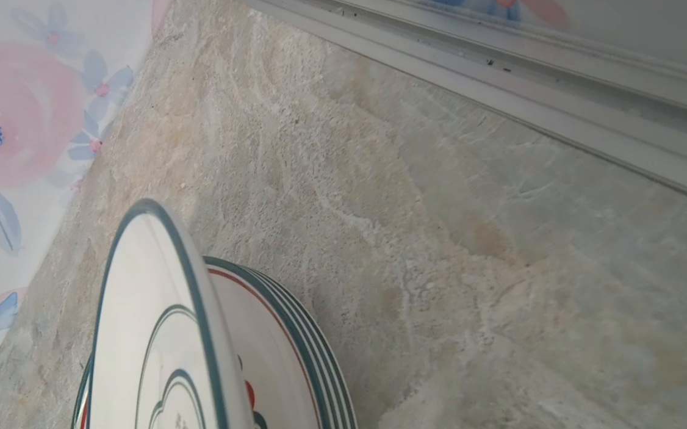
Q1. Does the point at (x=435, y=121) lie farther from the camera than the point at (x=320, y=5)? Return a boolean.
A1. False

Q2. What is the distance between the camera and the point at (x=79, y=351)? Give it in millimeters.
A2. 319 millimetres.

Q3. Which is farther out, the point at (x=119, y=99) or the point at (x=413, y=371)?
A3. The point at (x=119, y=99).

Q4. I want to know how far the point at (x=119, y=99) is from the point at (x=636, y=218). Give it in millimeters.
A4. 450 millimetres.

